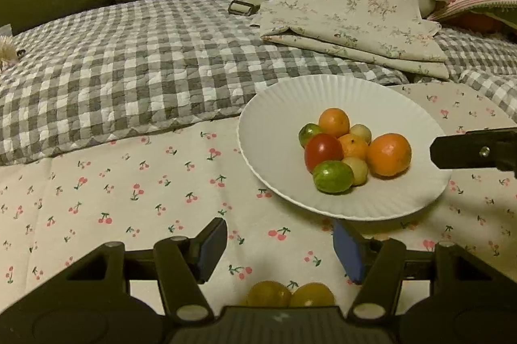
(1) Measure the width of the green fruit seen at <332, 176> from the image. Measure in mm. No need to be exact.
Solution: Somewhere near 34 mm.
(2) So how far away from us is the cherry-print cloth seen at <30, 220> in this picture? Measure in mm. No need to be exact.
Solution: Somewhere near 224 mm.
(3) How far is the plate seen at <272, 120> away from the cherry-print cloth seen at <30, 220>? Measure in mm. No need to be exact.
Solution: ~284 mm
